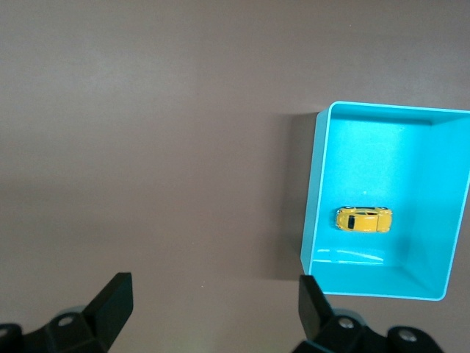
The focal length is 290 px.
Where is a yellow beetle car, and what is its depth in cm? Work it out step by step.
Location: (368, 220)
Edge pixels: (336, 219), (391, 219)
Size in the image = 391 - 336 = 55 px
Actual size ≈ 10.4 cm
Depth = focal length * actual size / size in the image = 290 * 10.4 / 55 = 54.8 cm
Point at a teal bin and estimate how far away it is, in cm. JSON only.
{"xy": [400, 158], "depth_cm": 54.7}
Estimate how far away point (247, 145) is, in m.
0.55
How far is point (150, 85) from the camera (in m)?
0.53
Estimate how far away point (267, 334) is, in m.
0.61
